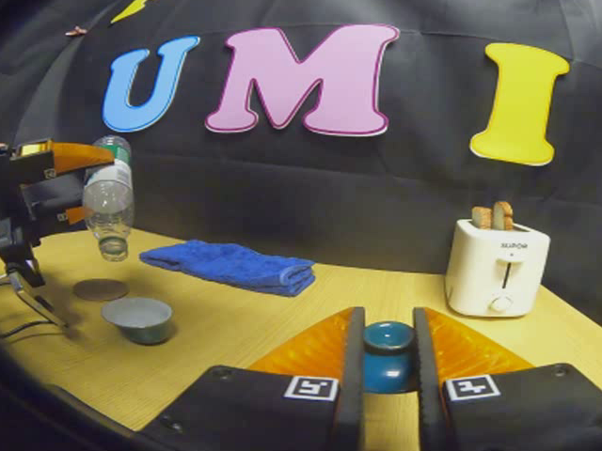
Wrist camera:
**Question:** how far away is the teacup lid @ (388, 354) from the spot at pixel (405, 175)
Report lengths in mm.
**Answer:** Approximately 482 mm.

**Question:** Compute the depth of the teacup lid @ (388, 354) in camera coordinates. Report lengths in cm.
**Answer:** Approximately 11.2 cm.

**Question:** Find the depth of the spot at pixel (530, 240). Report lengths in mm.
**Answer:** Approximately 301 mm.

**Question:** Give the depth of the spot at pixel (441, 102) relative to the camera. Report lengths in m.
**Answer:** Approximately 0.472 m.

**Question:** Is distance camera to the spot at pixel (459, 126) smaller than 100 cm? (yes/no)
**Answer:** Yes.

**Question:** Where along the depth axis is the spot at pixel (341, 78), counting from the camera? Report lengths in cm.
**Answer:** Approximately 51.9 cm.

